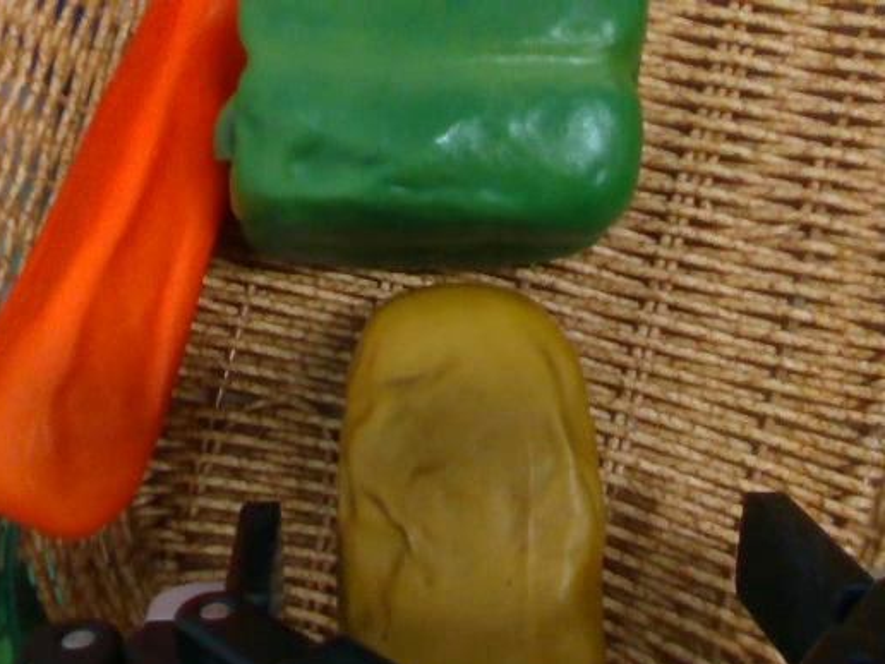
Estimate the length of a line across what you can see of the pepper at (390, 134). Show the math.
Actual span ≈ 8.5 cm
Edge pixels: (218, 134), (640, 134)
Span in pixels = 640 - 218 = 422 px
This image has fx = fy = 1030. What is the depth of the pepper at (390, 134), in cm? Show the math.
Distance from the camera = focal length * actual span / span in pixels = 1030 * 8.5 / 422 = 20.7 cm
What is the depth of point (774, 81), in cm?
23.5
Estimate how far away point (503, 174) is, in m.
0.190
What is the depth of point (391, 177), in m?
0.192
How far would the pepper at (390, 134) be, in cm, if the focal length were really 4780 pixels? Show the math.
Distance from the camera = focal length * actual span / span in pixels = 4780 * 8.5 / 422 = 96.3 cm
